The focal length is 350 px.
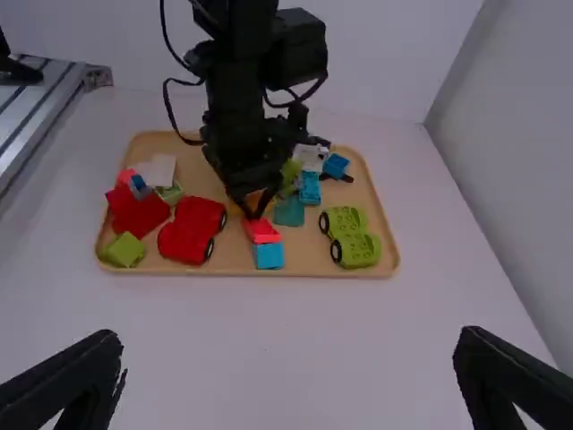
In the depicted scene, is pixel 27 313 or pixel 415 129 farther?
pixel 415 129

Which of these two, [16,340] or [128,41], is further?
[128,41]

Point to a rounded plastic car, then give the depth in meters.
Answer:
[188,227], 0.420 meters

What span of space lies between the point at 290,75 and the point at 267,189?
12.7 cm

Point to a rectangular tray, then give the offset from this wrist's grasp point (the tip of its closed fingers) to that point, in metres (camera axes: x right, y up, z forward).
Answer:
[309, 258], offset (0.027, -0.015, 0.357)

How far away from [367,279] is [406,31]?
449mm

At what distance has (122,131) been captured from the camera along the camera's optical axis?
1.852ft

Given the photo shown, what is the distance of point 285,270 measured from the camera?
17.02 inches

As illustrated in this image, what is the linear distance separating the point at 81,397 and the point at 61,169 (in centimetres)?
49.7

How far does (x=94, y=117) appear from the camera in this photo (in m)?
0.576

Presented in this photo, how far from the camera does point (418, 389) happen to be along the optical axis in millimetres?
364

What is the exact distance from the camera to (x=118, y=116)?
0.590 metres

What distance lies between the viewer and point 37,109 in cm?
51.5

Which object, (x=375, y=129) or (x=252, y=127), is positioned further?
(x=375, y=129)

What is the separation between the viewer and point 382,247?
0.485 m

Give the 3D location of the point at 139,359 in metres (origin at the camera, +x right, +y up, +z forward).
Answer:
(-0.143, -0.136, 0.337)

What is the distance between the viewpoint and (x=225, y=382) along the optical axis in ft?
1.106

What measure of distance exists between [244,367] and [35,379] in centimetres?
30.7

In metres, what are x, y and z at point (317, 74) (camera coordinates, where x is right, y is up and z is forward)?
(0.031, 0.151, 0.366)
